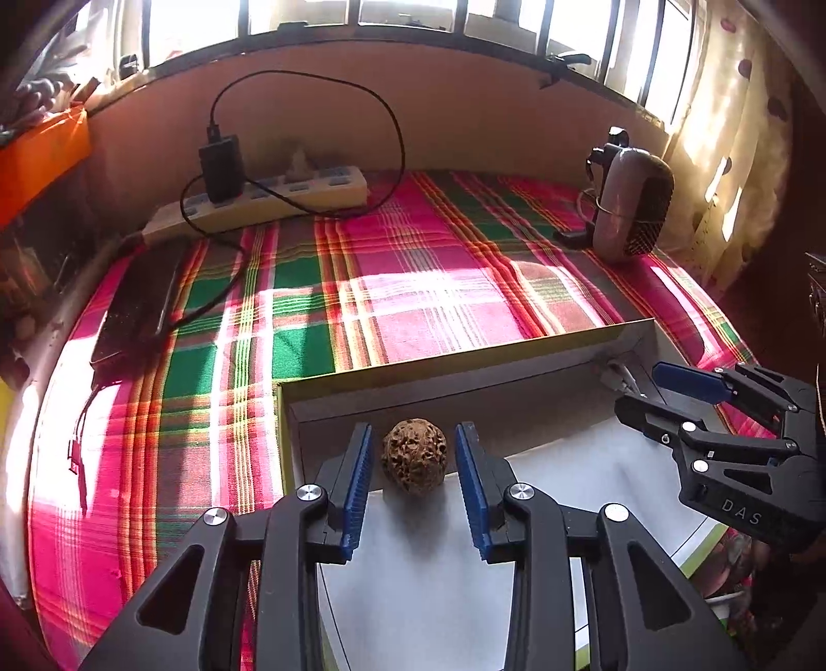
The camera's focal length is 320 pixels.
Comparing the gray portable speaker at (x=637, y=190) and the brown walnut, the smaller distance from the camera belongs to the brown walnut.
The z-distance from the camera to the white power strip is 11.3 inches.
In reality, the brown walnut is 1.0 inches wide.
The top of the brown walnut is 1.2 inches above the work surface.
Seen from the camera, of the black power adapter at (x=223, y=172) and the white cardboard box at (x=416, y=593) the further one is the black power adapter.
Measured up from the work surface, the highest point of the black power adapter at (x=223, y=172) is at 4.0 inches.
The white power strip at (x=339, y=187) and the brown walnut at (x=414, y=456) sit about 10.9 inches from each other.
